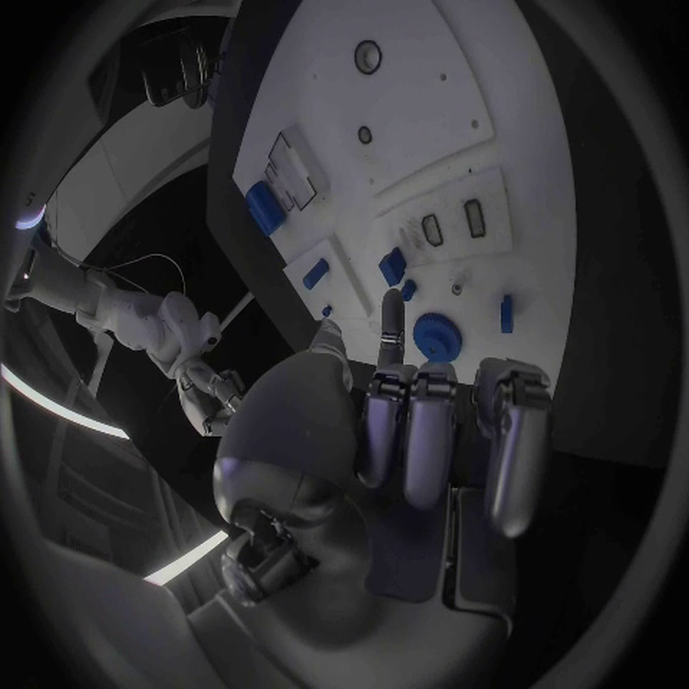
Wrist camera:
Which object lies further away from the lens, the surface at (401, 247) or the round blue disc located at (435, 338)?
The round blue disc located at (435, 338), I'd say.

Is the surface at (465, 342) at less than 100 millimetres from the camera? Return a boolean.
False

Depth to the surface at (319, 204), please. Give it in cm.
About 20.8 centimetres.

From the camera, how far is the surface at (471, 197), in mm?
Around 107 millimetres.

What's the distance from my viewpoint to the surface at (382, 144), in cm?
The camera is 12.0 centimetres from the surface at (382, 144).

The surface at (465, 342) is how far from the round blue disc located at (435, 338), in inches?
They're about 1.5 inches apart.

